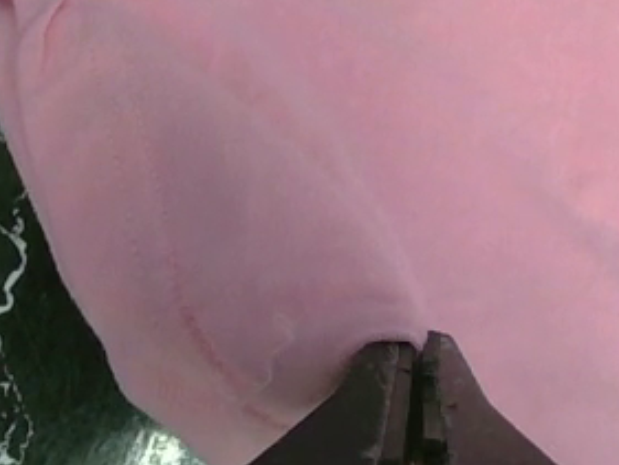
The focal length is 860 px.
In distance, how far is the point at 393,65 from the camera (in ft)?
0.815

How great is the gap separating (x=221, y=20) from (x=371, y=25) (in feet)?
0.144

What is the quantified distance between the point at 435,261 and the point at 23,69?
12.2 centimetres

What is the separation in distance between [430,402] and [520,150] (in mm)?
168

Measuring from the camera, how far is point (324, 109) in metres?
0.239

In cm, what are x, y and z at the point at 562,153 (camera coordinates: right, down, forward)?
(8.1, -2.5, 26.6)

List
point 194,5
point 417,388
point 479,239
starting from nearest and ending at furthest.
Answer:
point 417,388 < point 194,5 < point 479,239

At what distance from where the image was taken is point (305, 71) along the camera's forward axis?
9.41 inches

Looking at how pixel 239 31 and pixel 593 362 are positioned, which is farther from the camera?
pixel 593 362

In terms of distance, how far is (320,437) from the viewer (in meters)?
0.095

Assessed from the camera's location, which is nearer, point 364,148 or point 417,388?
point 417,388

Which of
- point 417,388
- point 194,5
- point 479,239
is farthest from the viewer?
point 479,239

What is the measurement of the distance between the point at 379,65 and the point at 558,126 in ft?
0.207

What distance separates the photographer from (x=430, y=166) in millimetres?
253

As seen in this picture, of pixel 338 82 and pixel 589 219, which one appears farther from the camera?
pixel 589 219

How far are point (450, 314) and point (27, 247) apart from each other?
4.65 inches

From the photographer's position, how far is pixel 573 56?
10.54 inches

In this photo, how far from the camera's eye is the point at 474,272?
0.259m

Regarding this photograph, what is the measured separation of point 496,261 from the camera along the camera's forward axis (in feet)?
0.856

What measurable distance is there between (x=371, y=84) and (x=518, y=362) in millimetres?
98

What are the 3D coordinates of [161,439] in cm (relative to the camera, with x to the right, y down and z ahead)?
(-3.8, 5.5, 23.3)

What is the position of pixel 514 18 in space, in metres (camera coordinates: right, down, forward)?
(0.063, -0.066, 0.260)

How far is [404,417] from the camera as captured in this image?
0.105 metres
